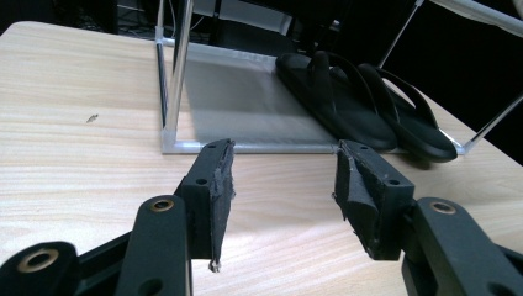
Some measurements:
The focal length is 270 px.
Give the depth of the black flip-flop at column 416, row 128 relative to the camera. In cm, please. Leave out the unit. 38.3
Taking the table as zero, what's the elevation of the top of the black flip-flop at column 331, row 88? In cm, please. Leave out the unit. 5.4
